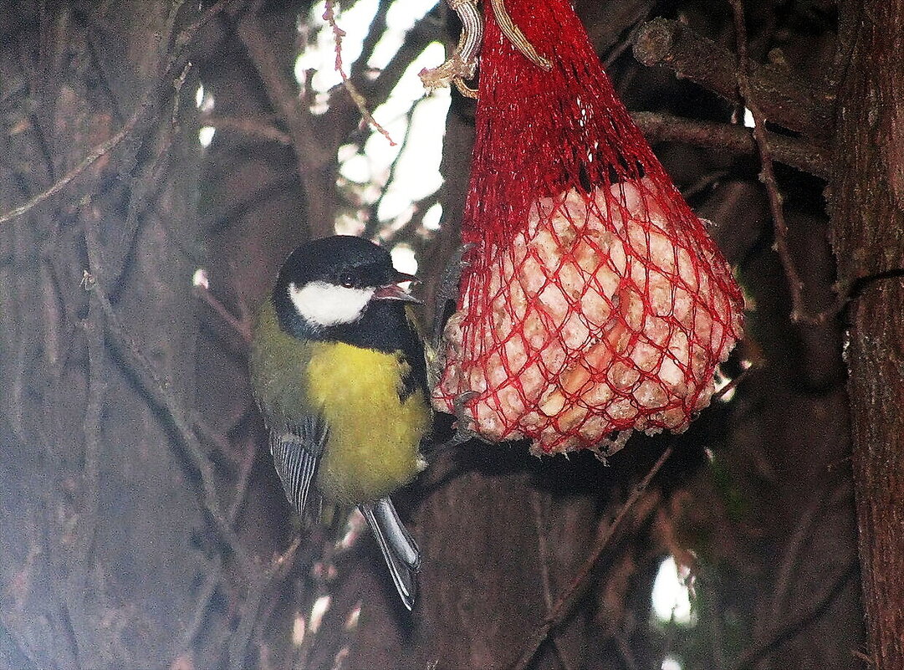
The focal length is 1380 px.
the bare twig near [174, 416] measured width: 5 mm
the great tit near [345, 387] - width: 63 mm
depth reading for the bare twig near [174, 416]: 468 mm
